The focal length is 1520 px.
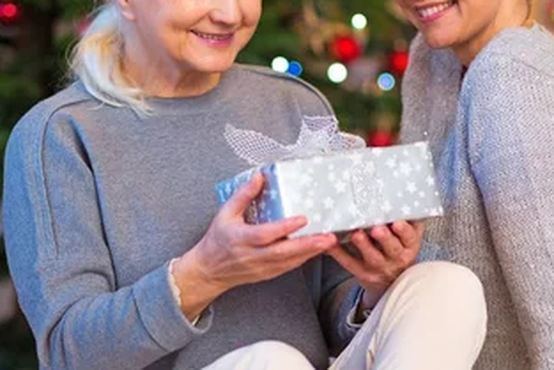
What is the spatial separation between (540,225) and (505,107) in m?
0.14

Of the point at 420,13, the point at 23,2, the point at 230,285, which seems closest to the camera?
the point at 230,285

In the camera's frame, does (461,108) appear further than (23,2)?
No

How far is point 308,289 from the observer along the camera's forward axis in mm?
1872

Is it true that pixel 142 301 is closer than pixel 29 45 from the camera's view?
Yes

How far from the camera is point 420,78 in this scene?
202cm

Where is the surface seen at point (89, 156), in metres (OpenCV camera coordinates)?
(-0.22, -0.03, 1.76)

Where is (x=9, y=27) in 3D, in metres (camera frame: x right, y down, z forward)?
(-0.58, -0.34, 3.31)

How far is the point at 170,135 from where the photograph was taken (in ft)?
5.92

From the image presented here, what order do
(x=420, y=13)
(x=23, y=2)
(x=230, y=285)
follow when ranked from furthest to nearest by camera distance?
(x=23, y=2) → (x=420, y=13) → (x=230, y=285)

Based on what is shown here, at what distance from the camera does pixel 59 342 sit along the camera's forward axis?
1.65 m

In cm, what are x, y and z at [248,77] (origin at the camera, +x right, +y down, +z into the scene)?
(-4, -14, 191)

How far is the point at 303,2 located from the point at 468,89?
126 centimetres

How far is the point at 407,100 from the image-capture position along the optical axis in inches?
79.0

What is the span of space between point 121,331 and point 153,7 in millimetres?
400

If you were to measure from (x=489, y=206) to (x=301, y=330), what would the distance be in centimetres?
27

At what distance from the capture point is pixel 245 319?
1.77m

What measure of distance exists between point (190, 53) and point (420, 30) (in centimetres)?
34

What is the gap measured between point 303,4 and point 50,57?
53 cm

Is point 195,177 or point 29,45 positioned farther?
point 29,45

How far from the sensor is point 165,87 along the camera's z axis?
1.84 m

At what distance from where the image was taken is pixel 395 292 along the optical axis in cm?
164

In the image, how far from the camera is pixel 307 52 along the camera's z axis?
3147 mm
